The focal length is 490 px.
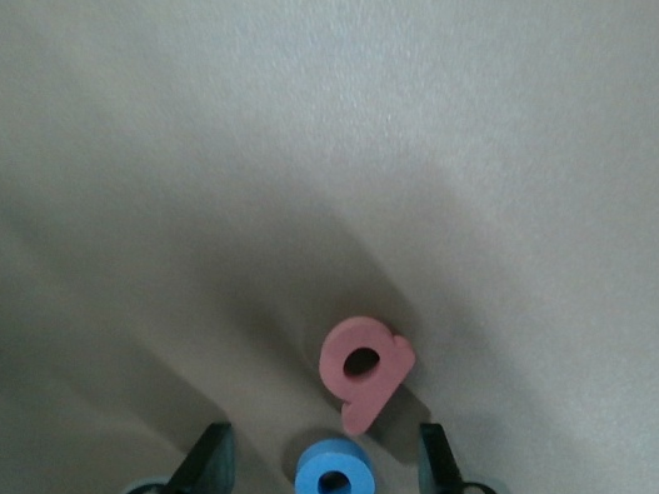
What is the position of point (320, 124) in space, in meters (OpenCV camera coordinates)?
(-0.002, -0.034, 0.138)

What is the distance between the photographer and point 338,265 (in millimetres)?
144

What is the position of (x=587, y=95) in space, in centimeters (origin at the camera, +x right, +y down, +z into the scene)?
(7.3, -4.3, 13.4)

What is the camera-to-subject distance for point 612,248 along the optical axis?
14.0 centimetres

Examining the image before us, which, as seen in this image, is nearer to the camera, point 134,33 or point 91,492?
point 134,33

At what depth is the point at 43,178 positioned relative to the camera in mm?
143

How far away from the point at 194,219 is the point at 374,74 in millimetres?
66

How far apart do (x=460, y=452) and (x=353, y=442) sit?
1.38 inches

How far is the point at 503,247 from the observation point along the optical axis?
14.1 centimetres

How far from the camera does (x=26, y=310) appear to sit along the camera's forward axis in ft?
0.490

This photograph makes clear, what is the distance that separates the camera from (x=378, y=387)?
0.142m

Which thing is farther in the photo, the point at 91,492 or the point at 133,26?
the point at 91,492

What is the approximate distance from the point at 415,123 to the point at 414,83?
0.011 meters

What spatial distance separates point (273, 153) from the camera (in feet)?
0.458

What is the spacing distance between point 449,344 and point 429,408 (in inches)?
0.87

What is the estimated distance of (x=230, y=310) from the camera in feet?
0.483

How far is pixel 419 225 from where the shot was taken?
5.56 inches

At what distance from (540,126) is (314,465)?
12.2 cm

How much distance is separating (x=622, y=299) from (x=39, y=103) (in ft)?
0.588

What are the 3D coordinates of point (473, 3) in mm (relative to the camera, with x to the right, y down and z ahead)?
(39, -66, 131)
